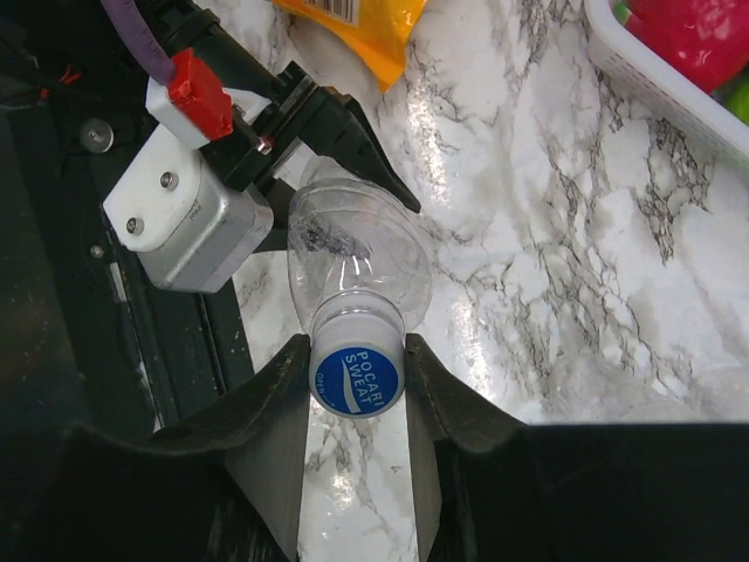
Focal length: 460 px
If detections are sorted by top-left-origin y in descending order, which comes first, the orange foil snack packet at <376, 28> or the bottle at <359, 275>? the bottle
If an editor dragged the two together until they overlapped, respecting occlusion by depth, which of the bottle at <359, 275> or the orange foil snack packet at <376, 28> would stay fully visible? the bottle
